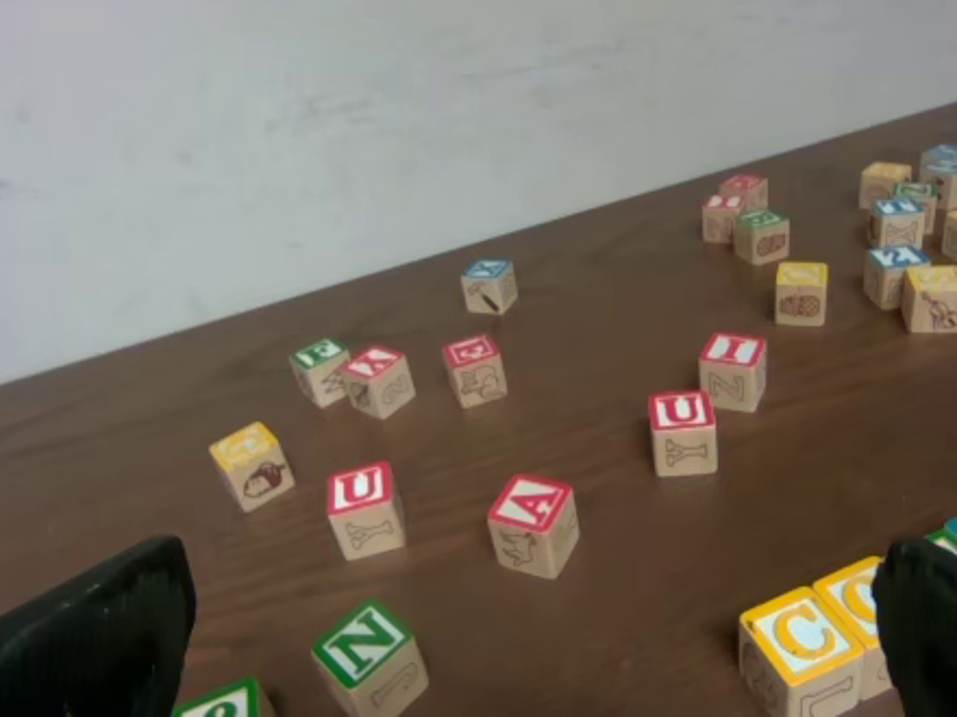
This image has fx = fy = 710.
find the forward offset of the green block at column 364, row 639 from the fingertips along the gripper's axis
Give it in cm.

11.1 centimetres

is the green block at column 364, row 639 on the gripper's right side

Nope

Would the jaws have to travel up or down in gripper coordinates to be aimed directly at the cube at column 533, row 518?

Down

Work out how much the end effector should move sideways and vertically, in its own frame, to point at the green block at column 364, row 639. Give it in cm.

Left by 5.9 centimetres, then down by 14.5 centimetres

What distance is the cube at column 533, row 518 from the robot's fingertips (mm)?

207 millimetres

